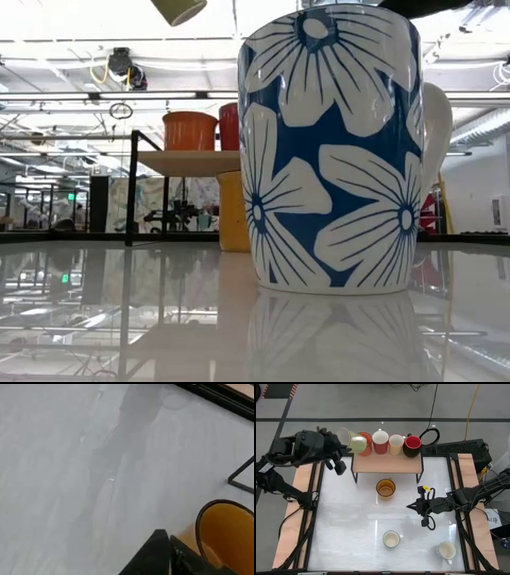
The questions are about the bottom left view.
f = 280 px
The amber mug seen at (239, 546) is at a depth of 13.5 in.
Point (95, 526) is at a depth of 13.8 in.
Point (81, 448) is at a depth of 16.3 in.
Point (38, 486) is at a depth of 13.8 in.
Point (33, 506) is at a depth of 13.1 in.
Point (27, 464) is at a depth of 14.3 in.
